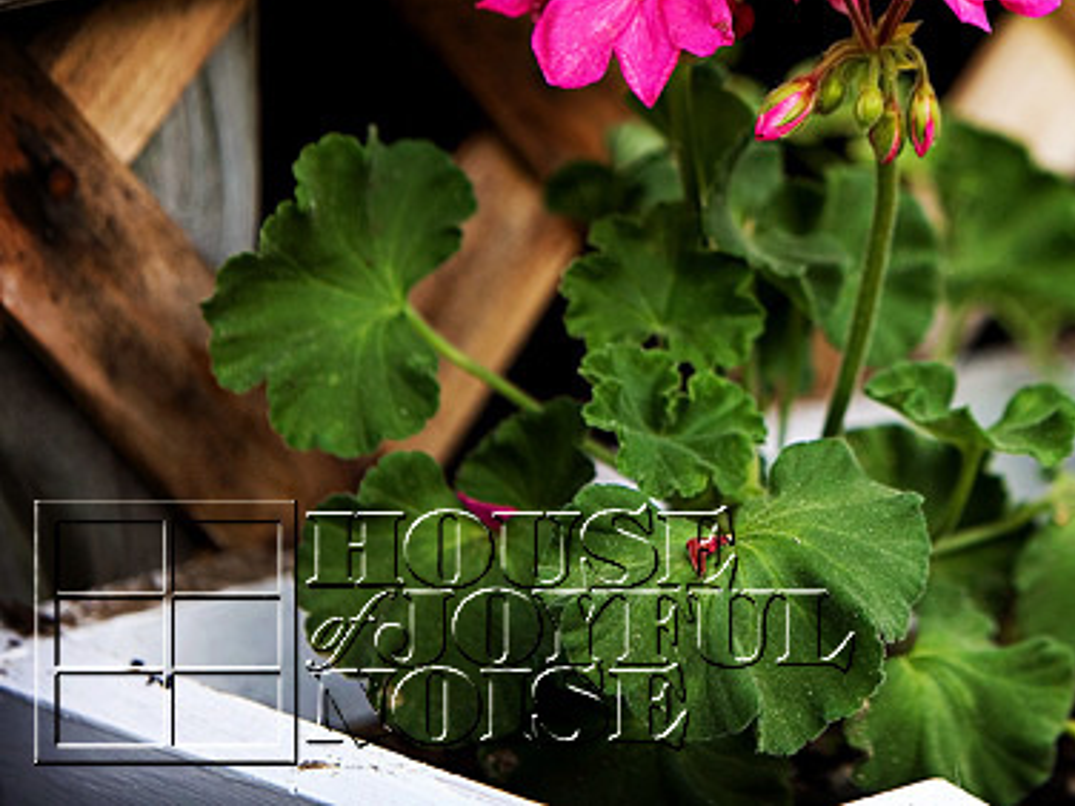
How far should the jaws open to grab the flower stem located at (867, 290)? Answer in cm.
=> 0.4 cm
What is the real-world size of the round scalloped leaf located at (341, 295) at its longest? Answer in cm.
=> 5.7 cm
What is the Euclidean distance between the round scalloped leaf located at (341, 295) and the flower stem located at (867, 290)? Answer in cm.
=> 9.7 cm
